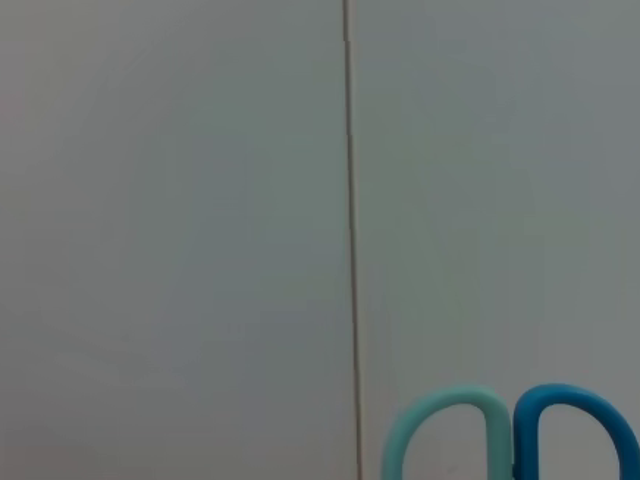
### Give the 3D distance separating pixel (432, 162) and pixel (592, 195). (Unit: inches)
around 6.8in

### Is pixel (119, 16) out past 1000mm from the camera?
no

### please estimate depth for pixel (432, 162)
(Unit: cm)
around 53.4cm

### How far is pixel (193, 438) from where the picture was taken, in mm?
around 406mm

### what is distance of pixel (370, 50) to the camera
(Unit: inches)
around 19.9in

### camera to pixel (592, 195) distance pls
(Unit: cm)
around 64.8cm

